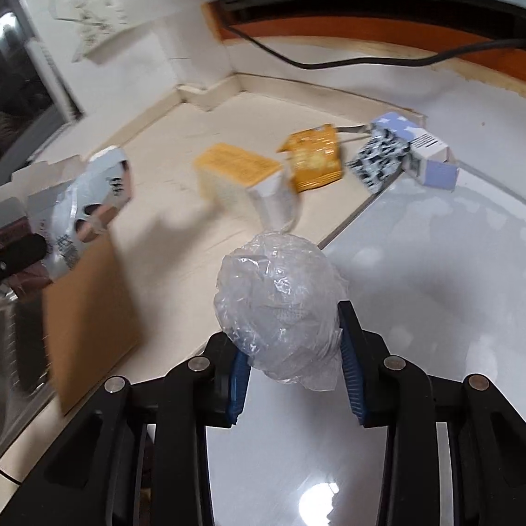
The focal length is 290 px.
**What's the grasp width for the yellow snack bag at (x=314, y=149) (inches)? Roughly is fine.**
about 2 inches

